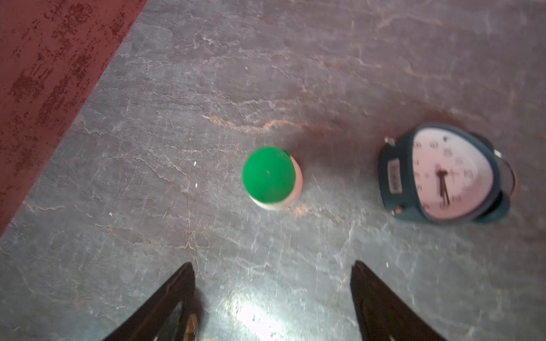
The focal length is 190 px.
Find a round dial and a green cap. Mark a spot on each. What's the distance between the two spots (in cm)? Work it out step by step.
Round dial: pixel (452, 167), depth ≈ 17.8 cm
Green cap: pixel (268, 168), depth ≈ 14.1 cm
Difference in the image plane ≈ 17.0 cm
Depth difference = 17.8 - 14.1 = 3.7 cm
Distance = sqrt(difference in the image plane^2 + depth difference^2) = sqrt(17.0^2 + 3.7^2) = 17.4 cm
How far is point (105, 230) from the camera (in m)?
0.276
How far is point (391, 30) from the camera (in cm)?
25.6
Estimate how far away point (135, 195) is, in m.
0.277
